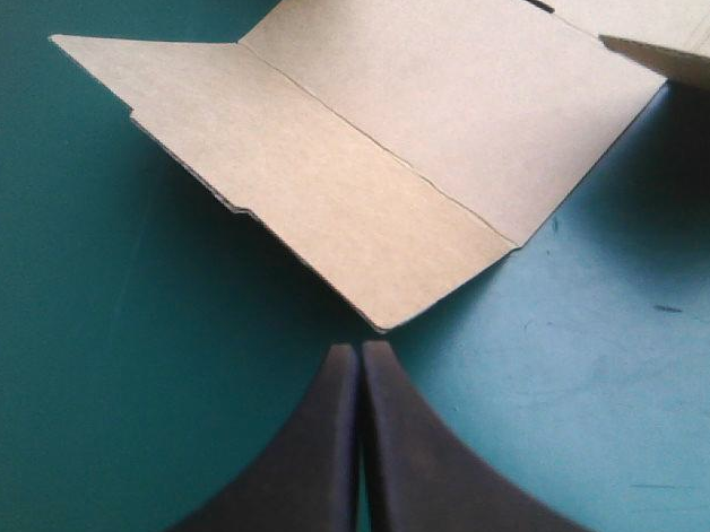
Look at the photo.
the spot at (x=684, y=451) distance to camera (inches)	8
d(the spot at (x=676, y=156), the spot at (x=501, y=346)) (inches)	4
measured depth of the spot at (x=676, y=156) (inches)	9
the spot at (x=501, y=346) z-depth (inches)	9
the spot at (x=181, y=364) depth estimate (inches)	10
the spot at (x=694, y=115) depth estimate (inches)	10
